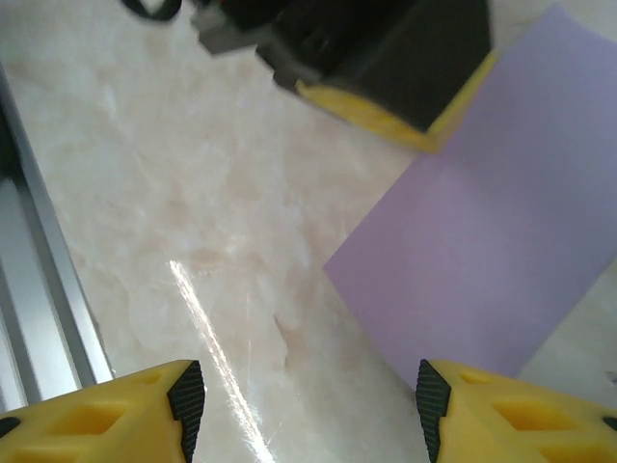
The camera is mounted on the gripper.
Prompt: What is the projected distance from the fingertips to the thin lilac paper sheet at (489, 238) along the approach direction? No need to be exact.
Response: About 3in, forward only.

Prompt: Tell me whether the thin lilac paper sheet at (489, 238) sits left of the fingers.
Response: No

